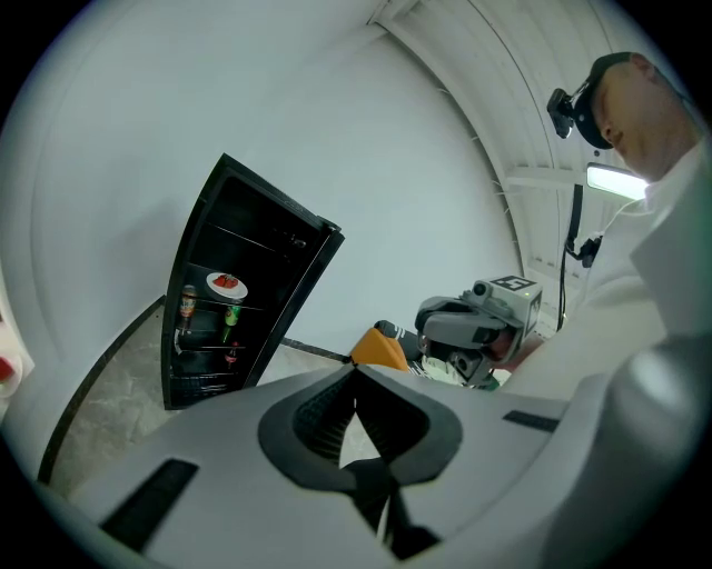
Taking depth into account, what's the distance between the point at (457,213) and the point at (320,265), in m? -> 1.49
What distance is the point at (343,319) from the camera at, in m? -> 1.35
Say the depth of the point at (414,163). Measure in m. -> 1.09
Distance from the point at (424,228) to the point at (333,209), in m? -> 0.77
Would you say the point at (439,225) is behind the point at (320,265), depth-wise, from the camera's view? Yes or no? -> Yes
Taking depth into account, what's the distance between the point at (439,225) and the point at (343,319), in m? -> 1.17
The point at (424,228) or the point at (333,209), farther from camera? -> point at (424,228)
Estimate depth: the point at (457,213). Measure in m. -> 1.38
